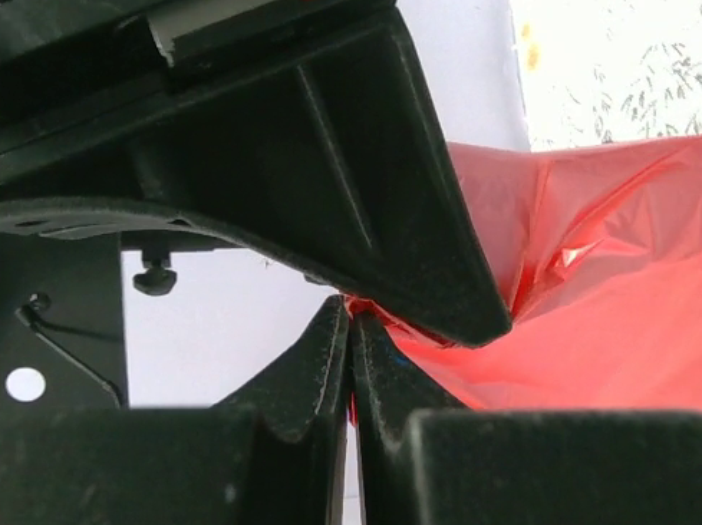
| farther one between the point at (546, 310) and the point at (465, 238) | the point at (546, 310) |
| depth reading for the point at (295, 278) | 643 millimeters |
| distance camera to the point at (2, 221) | 116 millimeters |
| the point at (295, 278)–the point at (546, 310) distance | 489 millimeters |
